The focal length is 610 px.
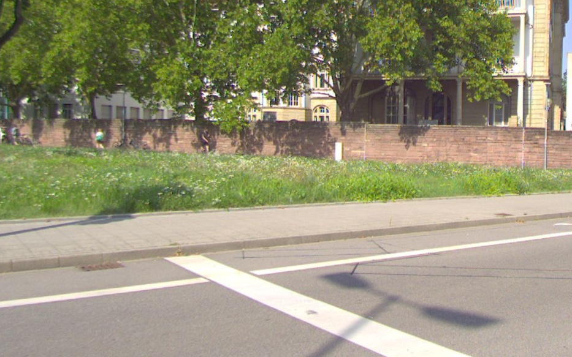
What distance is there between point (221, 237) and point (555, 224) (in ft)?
22.3

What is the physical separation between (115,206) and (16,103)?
6193 cm

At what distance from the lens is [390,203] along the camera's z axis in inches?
545

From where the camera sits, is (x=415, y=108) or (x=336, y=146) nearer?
(x=336, y=146)

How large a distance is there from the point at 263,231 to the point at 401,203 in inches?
185

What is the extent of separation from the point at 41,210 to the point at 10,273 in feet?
11.8

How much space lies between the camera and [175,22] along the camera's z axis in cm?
4212

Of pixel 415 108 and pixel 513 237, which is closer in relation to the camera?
pixel 513 237

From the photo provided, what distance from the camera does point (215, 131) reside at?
135ft

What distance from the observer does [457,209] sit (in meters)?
13.0

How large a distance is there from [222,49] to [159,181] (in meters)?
21.9

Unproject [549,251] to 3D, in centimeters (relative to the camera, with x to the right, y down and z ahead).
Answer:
(393, 107, 867)

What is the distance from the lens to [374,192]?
1442 centimetres

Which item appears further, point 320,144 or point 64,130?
point 64,130

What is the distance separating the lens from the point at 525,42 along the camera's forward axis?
43190mm

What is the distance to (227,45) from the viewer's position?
115 feet

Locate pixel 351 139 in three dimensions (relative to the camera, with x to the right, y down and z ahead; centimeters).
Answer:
(395, -225, 3616)

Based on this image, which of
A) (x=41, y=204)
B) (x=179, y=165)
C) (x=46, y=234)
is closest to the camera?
(x=46, y=234)

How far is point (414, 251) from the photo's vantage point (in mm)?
8750

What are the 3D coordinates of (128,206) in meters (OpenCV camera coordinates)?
(-2.81, 0.47, 11.83)

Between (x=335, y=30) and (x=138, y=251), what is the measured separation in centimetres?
2733

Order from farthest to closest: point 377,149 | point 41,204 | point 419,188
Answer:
1. point 377,149
2. point 419,188
3. point 41,204

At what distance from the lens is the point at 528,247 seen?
29.5 ft
